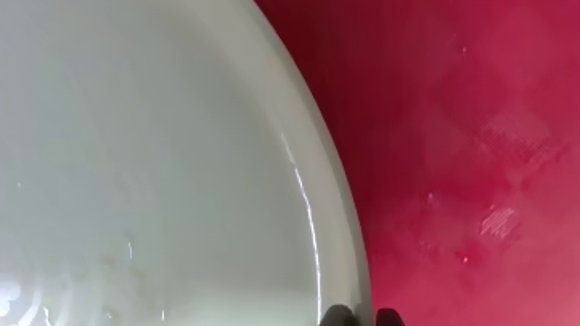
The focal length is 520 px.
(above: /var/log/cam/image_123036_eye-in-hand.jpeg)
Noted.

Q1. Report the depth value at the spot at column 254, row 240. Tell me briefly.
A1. Roughly 11.2 centimetres from the viewpoint.

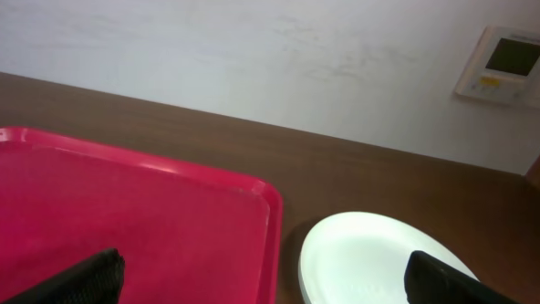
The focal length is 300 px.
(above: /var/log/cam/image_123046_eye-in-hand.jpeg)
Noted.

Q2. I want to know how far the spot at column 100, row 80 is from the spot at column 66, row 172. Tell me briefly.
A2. Looks like 31.6 centimetres.

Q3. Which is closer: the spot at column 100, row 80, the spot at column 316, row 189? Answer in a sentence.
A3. Pretty sure it's the spot at column 316, row 189.

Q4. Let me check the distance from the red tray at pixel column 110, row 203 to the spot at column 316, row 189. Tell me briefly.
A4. Looks like 27.9 centimetres.

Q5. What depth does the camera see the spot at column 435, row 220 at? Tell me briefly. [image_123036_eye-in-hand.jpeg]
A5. Somewhere near 10.2 centimetres.

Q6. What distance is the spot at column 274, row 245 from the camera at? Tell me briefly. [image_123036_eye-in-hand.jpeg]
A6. 11.1 centimetres, roughly.

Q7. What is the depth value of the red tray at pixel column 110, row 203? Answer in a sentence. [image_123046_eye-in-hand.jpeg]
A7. Its depth is about 33.4 centimetres.

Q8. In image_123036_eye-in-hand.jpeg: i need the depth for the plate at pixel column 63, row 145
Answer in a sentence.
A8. Its depth is about 11.7 centimetres.

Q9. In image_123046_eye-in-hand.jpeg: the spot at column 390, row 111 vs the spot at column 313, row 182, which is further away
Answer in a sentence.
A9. That would be the spot at column 390, row 111.

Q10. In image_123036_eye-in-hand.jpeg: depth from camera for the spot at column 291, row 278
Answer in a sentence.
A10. I'd say 11.2 centimetres.

